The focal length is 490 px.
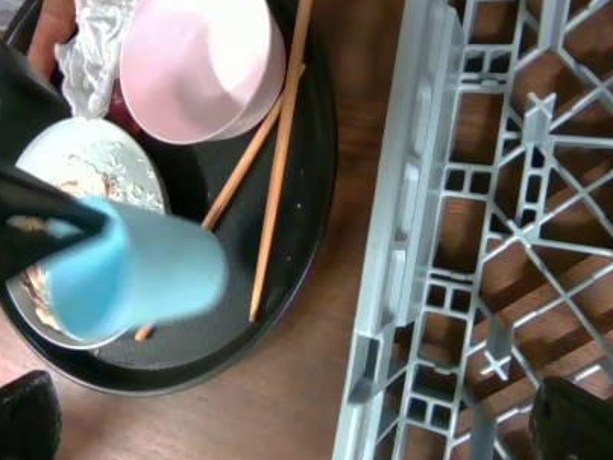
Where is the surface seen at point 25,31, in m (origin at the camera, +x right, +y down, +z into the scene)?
(-0.255, -0.180, 0.430)

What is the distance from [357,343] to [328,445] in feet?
0.48

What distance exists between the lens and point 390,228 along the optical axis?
21.4cm

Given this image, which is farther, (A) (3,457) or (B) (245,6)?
(B) (245,6)

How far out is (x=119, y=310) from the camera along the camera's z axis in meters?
0.24

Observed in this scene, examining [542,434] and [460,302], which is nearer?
[542,434]

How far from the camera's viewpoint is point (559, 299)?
0.880ft

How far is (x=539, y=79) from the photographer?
0.906ft

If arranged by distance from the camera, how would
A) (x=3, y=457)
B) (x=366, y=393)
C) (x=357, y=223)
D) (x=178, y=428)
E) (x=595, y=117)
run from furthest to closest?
(x=178, y=428), (x=357, y=223), (x=595, y=117), (x=366, y=393), (x=3, y=457)

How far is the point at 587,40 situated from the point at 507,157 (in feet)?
0.25

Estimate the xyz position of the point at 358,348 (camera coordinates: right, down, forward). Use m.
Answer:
(0.023, 0.052, 0.219)

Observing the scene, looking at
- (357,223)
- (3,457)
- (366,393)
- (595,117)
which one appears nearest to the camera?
(3,457)

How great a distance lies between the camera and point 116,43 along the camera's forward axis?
0.38 m

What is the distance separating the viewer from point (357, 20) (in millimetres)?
329

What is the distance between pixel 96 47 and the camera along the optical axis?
0.39 meters

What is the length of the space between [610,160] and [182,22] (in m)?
0.29

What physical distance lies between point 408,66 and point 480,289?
139mm

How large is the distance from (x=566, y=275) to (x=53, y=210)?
0.889ft

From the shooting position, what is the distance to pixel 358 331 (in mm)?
217

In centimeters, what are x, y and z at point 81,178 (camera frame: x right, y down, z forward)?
(-19.2, -4.4, 41.1)

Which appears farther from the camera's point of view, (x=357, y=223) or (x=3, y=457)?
(x=357, y=223)

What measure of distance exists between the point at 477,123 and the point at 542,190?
0.05 m

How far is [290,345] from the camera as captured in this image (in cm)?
34.1
